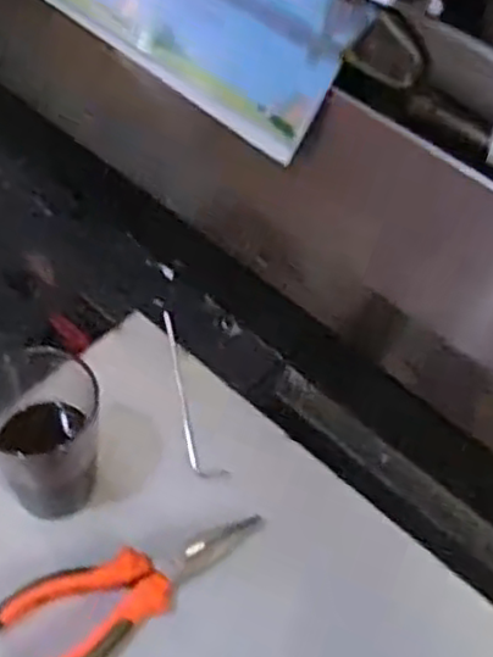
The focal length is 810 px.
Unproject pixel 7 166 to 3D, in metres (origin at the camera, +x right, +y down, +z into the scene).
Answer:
(-0.251, -0.170, 0.847)

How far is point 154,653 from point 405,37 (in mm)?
378

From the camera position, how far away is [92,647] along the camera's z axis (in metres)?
0.422

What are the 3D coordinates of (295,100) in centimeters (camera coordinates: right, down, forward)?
(3.1, -14.4, 51.9)

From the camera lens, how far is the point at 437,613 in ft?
1.479

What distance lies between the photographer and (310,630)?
44.8cm

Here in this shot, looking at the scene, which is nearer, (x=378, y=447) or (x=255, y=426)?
(x=255, y=426)

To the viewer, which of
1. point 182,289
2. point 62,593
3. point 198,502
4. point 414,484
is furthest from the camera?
point 182,289

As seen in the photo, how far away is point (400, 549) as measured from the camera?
1.544ft

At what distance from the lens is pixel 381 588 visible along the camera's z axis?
0.460 metres

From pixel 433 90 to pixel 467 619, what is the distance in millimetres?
306

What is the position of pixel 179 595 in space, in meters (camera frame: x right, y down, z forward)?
(-0.037, 0.147, 0.444)

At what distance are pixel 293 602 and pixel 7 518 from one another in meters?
0.172

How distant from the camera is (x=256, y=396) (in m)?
0.720

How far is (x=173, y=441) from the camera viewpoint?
51.2cm

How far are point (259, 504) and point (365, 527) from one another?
0.208 feet

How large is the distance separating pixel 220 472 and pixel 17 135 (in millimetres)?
479

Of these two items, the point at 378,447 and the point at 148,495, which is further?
the point at 378,447

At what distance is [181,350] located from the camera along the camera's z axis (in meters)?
0.551

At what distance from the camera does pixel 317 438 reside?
27.71 inches

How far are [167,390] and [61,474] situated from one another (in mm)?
112

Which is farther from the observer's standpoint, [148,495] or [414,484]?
[414,484]

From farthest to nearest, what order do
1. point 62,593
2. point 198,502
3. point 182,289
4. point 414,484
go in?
point 182,289 → point 414,484 → point 198,502 → point 62,593
